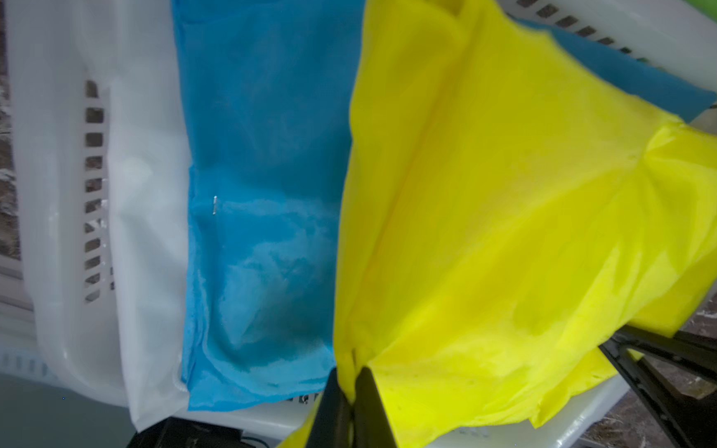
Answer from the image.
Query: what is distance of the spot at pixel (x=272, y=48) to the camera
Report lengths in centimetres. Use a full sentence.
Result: The depth of the spot at pixel (x=272, y=48) is 11.1 cm.
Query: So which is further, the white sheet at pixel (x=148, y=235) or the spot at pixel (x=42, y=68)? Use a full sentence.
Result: Between the white sheet at pixel (x=148, y=235) and the spot at pixel (x=42, y=68), the more distant from the lens is the white sheet at pixel (x=148, y=235).
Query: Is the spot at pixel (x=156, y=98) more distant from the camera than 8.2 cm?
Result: yes
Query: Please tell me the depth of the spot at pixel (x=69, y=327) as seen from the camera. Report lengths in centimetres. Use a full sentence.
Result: In camera coordinates, the spot at pixel (x=69, y=327) has a depth of 14.7 cm.
